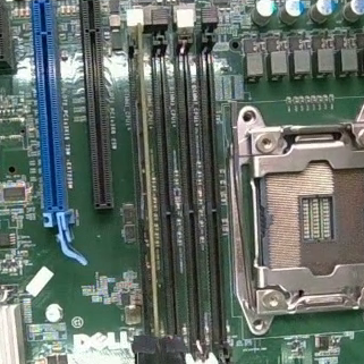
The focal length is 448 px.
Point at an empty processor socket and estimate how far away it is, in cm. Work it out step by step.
Location: (320, 214)
Opposite edges: (309, 126), (320, 310)
Span in pixels = √((320 − 309)² + (310 − 126)²) = 184 px
True span ≈ 8.3 cm
Depth = focal length × true span / span in pixels = 448 × 8.3 / 184 = 20.2 cm
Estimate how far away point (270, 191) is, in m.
0.201
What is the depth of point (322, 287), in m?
0.202
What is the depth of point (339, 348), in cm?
20.9
